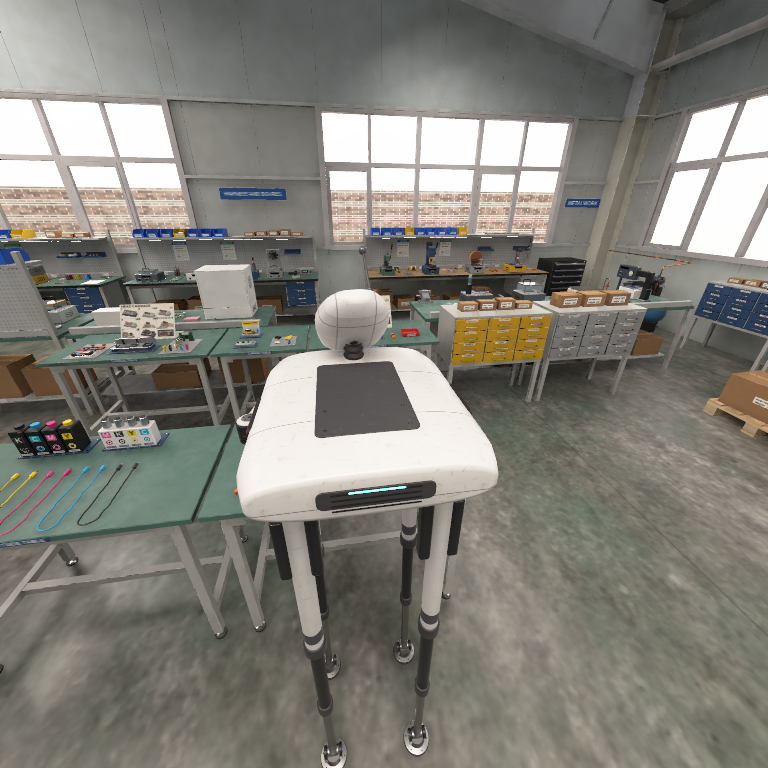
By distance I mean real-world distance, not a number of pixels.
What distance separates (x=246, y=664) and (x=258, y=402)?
1.484m

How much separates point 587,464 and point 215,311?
3611mm

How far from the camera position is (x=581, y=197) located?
612.8 centimetres

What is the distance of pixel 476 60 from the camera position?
4.968 m

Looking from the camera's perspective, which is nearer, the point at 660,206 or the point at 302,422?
the point at 302,422

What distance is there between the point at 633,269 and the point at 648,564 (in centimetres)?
520.1

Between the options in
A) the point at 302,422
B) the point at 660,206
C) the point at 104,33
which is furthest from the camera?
the point at 660,206

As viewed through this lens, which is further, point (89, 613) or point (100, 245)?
point (100, 245)

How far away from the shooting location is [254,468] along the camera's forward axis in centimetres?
50.9

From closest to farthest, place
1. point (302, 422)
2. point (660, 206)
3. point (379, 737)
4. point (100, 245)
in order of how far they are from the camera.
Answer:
1. point (302, 422)
2. point (379, 737)
3. point (100, 245)
4. point (660, 206)

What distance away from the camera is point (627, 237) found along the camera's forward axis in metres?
6.180

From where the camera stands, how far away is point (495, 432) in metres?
3.034

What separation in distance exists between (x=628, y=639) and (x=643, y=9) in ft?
25.805

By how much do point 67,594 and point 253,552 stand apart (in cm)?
92.8

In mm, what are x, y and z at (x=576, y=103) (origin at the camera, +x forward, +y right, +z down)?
(5431, 3145, -4582)

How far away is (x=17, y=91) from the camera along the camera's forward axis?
4314 millimetres

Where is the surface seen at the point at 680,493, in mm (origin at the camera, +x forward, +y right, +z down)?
(2389, 2131, 787)

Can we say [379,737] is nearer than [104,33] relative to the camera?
Yes

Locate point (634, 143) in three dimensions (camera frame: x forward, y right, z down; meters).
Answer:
(5.713, 4.305, -4.133)

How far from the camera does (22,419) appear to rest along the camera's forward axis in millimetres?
3197

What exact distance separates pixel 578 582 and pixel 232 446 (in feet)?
6.425

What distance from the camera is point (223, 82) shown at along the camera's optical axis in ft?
15.188

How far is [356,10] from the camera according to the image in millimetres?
4515
